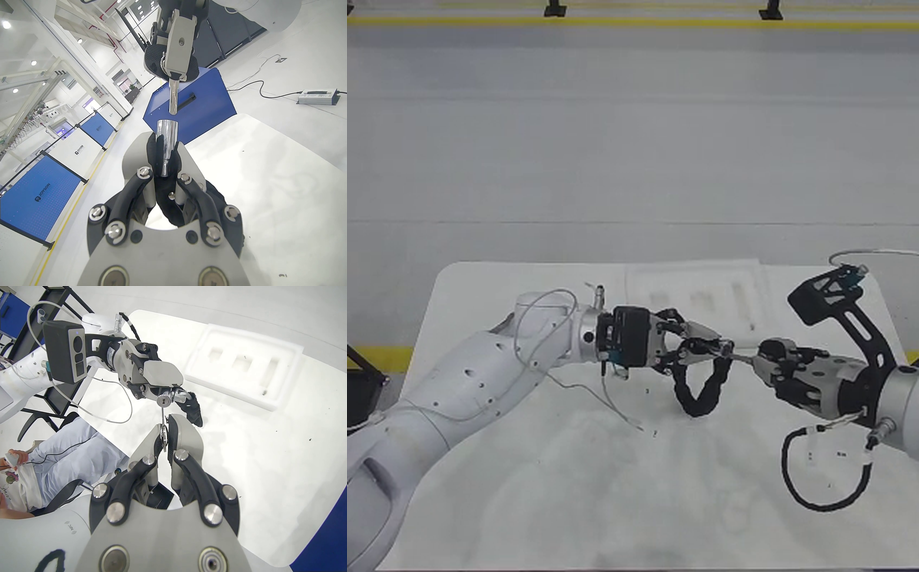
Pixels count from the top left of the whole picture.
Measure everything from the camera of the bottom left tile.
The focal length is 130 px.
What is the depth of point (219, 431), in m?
0.425
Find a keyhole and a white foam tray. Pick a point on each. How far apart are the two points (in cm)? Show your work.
Keyhole: pixel (164, 401), depth ≈ 16.4 cm
White foam tray: pixel (244, 364), depth ≈ 40.1 cm
Difference in the image plane ≈ 29.4 cm
Depth difference = 40.1 - 16.4 = 23.7 cm
Straight-line distance = √(difference in the image plane² + depth difference²) = √(29.4² + 23.7²) = 37.8 cm
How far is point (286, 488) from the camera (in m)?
0.341
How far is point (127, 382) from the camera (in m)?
0.219
